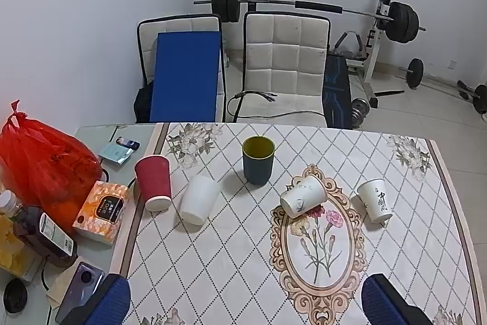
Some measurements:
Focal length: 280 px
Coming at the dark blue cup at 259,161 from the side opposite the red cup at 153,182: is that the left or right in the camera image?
Right.
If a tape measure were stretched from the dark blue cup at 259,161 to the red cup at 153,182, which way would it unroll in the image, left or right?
Left.
